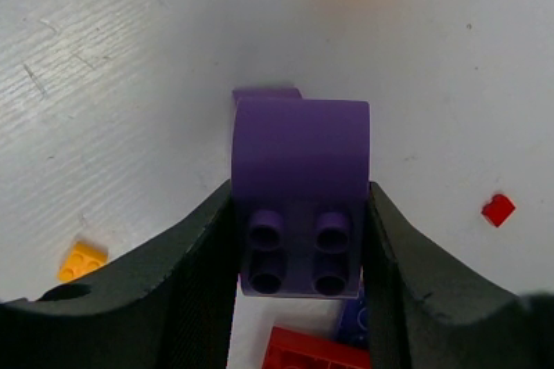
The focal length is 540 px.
Q1. Setting something down next to the purple lego seen at column 299, row 149 but not between the purple lego seen at column 299, row 149 and the orange-yellow brick seen at column 83, row 260, which side of the purple lego seen at column 299, row 149 should it go, left or right?
(A) right
(B) left
A1. A

Q2. If the orange-yellow brick seen at column 83, row 260 were nudged slightly to the left from the camera's view, would the orange-yellow brick seen at column 83, row 260 and the purple lego seen at column 299, row 149 end up closer together or further apart?
(A) further apart
(B) closer together
A2. A

Q3. If a torch held at the camera lights two identical objects, which ends up lit more weakly, the orange-yellow brick seen at column 83, row 260 or the purple lego seen at column 299, row 149?
(A) the orange-yellow brick
(B) the purple lego
A3. A

